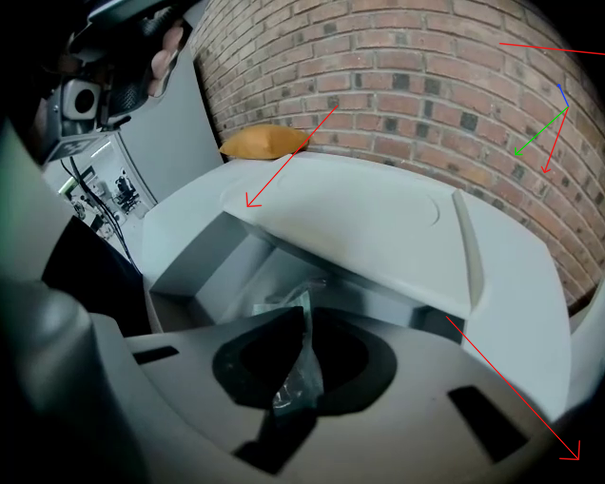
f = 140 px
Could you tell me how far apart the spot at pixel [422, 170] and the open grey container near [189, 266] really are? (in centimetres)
54.2 cm
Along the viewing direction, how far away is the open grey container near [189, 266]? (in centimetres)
14.3 cm
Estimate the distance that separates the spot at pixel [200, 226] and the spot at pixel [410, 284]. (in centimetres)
20.5 cm
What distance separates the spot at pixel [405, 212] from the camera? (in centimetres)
10.8 cm
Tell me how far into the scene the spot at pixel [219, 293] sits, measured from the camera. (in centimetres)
15.5 cm
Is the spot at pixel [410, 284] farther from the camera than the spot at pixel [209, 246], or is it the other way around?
the spot at pixel [209, 246]
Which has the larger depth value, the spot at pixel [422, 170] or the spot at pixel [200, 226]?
the spot at pixel [422, 170]
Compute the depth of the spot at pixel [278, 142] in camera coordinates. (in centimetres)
39.0 cm
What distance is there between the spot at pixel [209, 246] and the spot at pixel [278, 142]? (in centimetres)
39.0 cm
